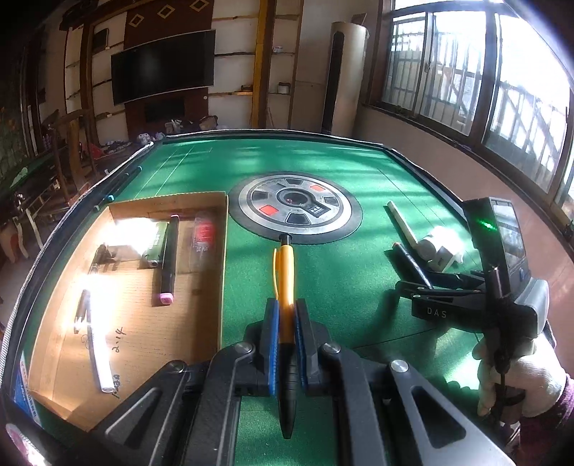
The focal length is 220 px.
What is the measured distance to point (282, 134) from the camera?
2.257 ft

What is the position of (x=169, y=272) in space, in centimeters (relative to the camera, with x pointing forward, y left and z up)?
(21.3, 12.1, -2.7)

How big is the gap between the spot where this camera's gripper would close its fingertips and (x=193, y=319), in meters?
0.109

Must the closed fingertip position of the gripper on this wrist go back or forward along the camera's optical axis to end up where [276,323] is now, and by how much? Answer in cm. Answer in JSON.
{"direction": "back", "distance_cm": 3.4}

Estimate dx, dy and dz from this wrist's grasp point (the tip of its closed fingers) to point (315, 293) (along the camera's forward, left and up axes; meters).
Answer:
(0.101, -0.034, -0.015)

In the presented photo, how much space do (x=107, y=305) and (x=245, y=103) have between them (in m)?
2.500

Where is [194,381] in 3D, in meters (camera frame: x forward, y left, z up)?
(0.065, 0.033, -0.049)

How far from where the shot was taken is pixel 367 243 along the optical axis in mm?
302

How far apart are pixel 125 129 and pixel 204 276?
9.531 feet

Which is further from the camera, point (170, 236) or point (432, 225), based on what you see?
point (432, 225)

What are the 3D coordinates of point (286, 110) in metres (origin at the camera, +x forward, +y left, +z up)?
(2.051, -0.029, 1.475)

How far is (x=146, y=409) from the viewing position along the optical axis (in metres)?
0.045

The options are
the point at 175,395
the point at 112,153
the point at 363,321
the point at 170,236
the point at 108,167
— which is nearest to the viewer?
the point at 175,395

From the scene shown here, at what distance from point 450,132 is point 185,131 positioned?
246.6 cm

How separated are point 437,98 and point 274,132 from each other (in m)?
1.474

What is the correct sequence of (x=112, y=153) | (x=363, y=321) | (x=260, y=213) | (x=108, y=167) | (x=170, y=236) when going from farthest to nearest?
1. (x=112, y=153)
2. (x=108, y=167)
3. (x=260, y=213)
4. (x=170, y=236)
5. (x=363, y=321)

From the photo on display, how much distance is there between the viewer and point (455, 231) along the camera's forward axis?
0.359 metres

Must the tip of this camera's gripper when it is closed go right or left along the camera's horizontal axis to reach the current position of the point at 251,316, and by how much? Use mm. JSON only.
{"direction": "left", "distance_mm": 30}

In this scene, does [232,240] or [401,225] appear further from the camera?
[401,225]

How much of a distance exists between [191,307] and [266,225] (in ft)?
0.524

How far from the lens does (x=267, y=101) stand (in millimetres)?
1973

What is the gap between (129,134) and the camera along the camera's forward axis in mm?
1948

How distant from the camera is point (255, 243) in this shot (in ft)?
0.928

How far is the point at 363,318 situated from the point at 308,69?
2389 millimetres

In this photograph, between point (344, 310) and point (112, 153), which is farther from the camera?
point (112, 153)

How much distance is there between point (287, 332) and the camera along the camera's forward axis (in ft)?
0.354

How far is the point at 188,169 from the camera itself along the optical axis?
1.469 ft
